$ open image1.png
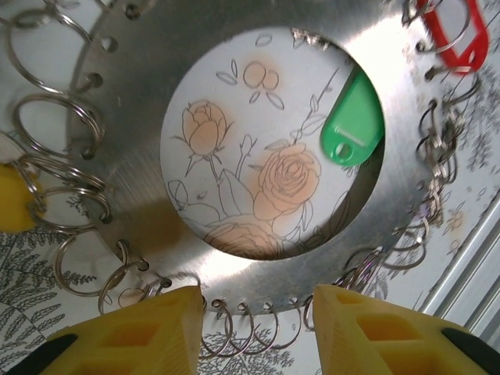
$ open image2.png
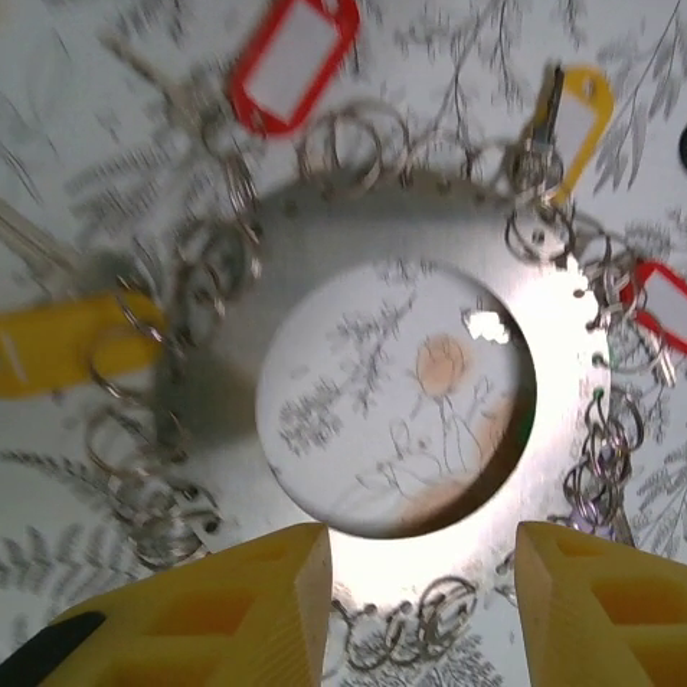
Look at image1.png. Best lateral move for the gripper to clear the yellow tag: right.
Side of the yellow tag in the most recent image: right.
